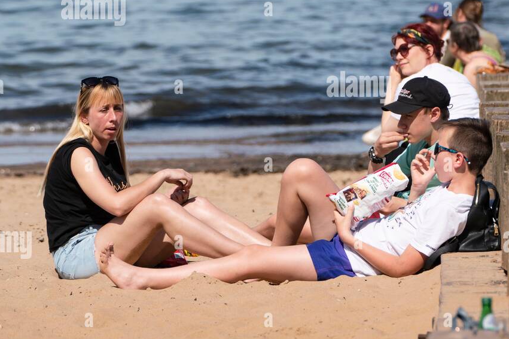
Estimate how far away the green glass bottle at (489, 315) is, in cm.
605.5
